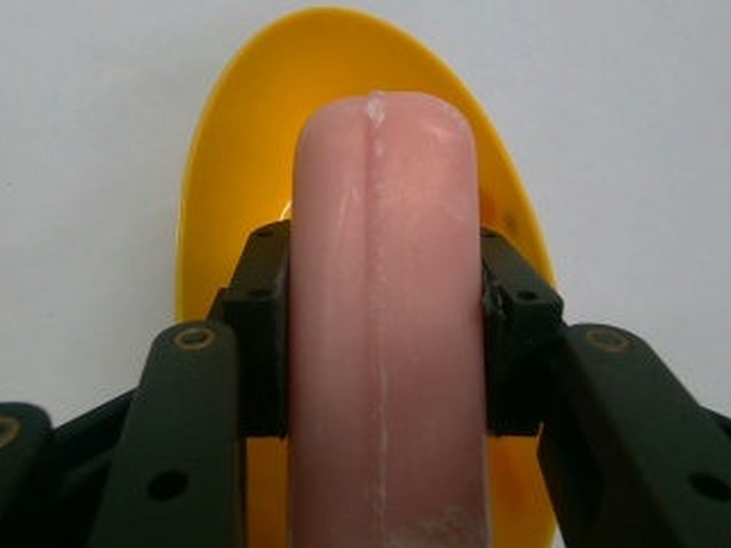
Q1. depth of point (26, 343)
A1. around 13.5 centimeters

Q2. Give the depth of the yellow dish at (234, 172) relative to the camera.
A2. around 10.6 centimeters

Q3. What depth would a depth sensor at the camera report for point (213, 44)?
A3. around 16.2 centimeters

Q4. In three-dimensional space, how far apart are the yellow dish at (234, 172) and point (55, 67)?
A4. around 9.6 centimeters

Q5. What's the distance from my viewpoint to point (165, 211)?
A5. around 14.9 centimeters

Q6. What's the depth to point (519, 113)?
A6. around 17.0 centimeters

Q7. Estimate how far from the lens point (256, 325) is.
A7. around 7.1 centimeters

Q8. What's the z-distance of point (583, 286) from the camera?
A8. around 15.9 centimeters

